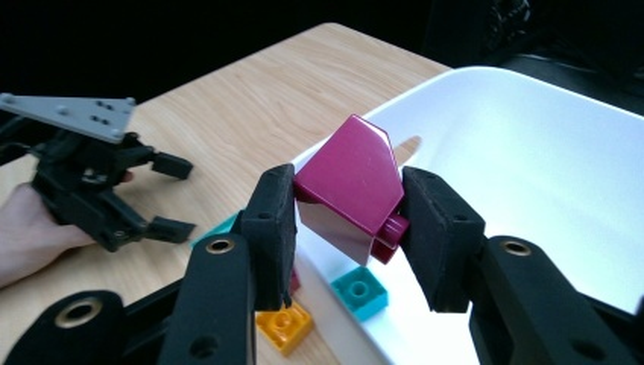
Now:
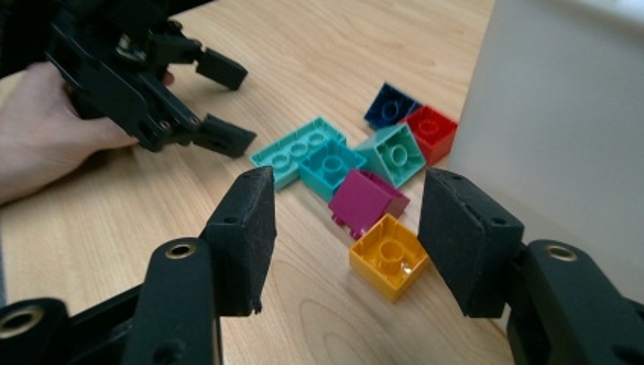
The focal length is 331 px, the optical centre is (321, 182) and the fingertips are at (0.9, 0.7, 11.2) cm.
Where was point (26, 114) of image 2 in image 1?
[13, 226]
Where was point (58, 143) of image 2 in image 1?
[38, 246]
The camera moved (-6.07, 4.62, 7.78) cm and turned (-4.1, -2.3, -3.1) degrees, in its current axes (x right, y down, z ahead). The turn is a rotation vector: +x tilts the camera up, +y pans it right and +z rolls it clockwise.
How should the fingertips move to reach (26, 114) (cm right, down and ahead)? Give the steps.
Same point in image 1: (13, 226)
Lens distortion: small
Corrected for the turn = (13, 226) rotated by (4.1, 2.3, 3.1) degrees = (37, 185)
Disparity in y = 185 − 114 = 71 px
Pixels from centre = 185 − 182 = 3 px
Depth = (focal length × move down − pixels from centre × move ahead) ÷ disparity = (331 × 4.62 − 3 × 7.78) ÷ 71 = (1529.22 − 23.34) ÷ 71 = 1505.88 ÷ 71 = 21.2 cm
Right of the camera ≈ -19.1 cm
Down from the camera ≈ -4.4 cm
Offset = (right, down, depth) − fingertips = (-19.1, -4.4, 21.2) − (0.9, 0.7, 11.2) = (-20.0, -5.1, 10.0) cm
Between the fingers? no
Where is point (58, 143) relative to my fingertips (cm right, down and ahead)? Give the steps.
Same point in image 1: (38, 246)
Lens distortion: small
Corrected for the turn = (38, 246) rotated by (4.1, 2.3, 3.1) degrees = (60, 206)
Disparity in y = 206 − 143 = 63 px
Pixels from centre = 206 − 182 = 24 px
Depth = (focal length × move down − pixels from centre × move ahead) ÷ disparity = (331 × 4.62 − 24 × 7.78) ÷ 63 = (1529.22 − 186.72) ÷ 63 = 1342.5 ÷ 63 = 21.3 cm
Right of the camera ≈ -17.1 cm
Down from the camera ≈ -2.5 cm
Offset = (right, down, depth) − fingertips = (-17.1, -2.5, 21.3) − (0.9, 0.7, 11.2) = (-18.0, -3.2, 10.1) cm
Between the fingers? no
